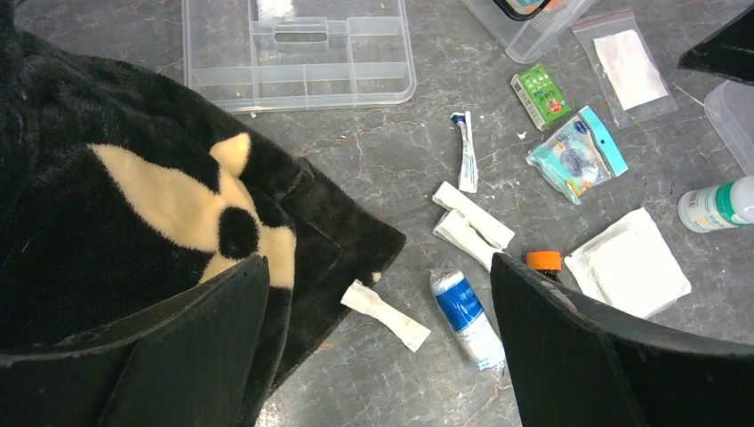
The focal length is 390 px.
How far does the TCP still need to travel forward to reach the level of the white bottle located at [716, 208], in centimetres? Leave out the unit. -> 15.6
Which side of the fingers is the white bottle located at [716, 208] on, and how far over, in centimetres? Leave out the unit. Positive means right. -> 32.6
